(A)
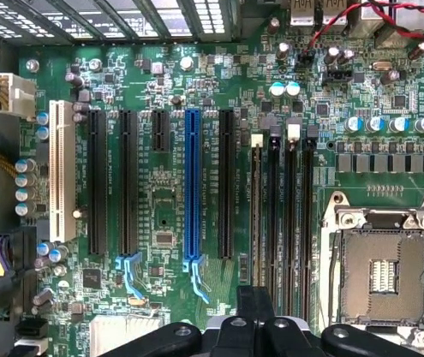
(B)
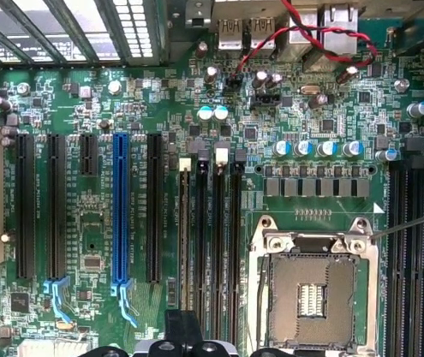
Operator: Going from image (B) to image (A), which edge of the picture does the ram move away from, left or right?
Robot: left
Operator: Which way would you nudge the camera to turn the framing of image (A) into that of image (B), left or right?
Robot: right
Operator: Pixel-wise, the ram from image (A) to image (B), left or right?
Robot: left
